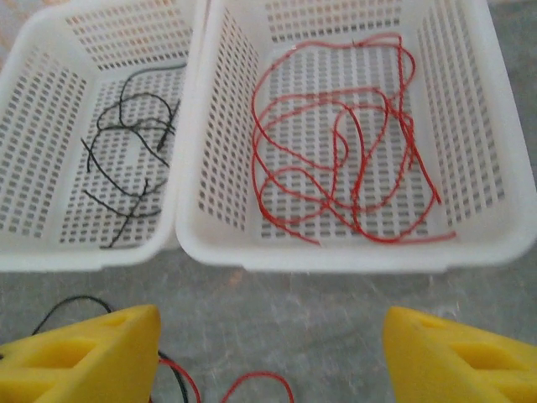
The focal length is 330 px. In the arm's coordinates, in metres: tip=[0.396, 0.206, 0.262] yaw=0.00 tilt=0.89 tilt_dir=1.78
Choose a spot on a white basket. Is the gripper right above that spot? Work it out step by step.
White basket: pixel (468, 132)
Spot straight below the gripper: (336, 335)
Error right in the picture: about 0.131 m
Error up in the picture: about 0.160 m
Picture right, in the arm's axes = (cos(yaw), sin(yaw)) = (cos(0.00), sin(0.00)) = (1.000, 0.000)
Picture up, in the arm's axes = (-sin(yaw), cos(yaw)) = (0.000, 1.000)
Move = error right * picture right + error up * picture up = 0.131 * (1.000, 0.000) + 0.160 * (0.000, 1.000) = (0.131, 0.160) m
Target = tip + move = (0.396, 0.206) + (0.131, 0.160) = (0.527, 0.366) m
Distance to move = sqrt(0.131^2 + 0.160^2) = 0.207 m
Lined up (within 0.02 m)? 0.207 >= 0.02, so no
